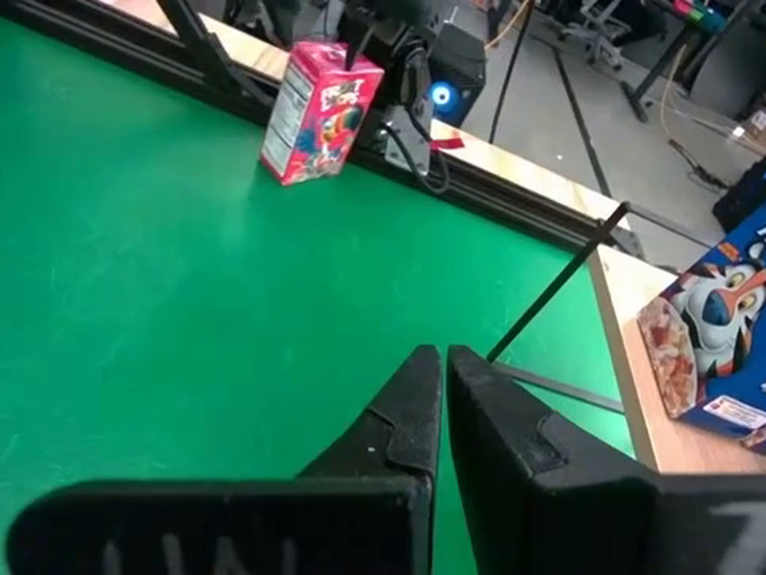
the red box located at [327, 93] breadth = 3.2 inches
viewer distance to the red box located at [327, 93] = 16.9 inches
